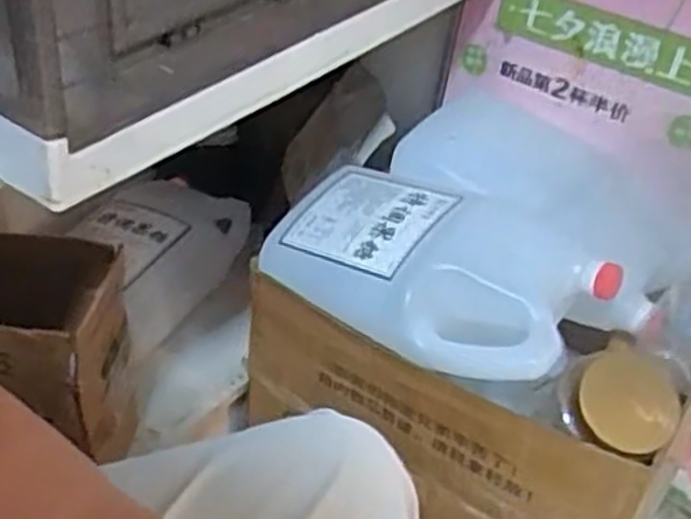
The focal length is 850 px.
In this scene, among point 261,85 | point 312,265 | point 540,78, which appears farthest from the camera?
point 540,78

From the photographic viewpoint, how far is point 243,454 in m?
0.56

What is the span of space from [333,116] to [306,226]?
0.32 meters

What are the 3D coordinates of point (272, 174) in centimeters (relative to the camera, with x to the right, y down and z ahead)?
(-10.9, -12.5, 125.3)

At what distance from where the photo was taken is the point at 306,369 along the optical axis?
946 millimetres

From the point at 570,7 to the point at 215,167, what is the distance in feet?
1.73

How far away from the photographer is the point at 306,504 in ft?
1.76

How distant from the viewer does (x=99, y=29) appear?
54.8 centimetres

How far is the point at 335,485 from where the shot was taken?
1.779 feet

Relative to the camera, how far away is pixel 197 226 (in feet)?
3.79

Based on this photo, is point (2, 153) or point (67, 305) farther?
point (67, 305)

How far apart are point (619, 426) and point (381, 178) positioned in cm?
35.7

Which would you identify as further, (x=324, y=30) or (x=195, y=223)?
(x=195, y=223)

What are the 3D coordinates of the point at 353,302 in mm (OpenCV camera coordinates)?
(6, 44, 865)

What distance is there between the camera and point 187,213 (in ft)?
3.86

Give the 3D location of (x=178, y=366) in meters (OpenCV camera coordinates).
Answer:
(-0.215, 0.137, 1.072)

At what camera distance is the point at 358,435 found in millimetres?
585

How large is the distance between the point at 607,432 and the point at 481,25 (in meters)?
0.53

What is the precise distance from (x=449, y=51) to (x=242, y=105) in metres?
0.49

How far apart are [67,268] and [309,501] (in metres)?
0.45

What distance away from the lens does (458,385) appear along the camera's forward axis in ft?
2.68

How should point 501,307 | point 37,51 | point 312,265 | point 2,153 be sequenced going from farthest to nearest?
point 312,265 → point 501,307 → point 2,153 → point 37,51

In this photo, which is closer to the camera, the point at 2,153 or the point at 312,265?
the point at 2,153
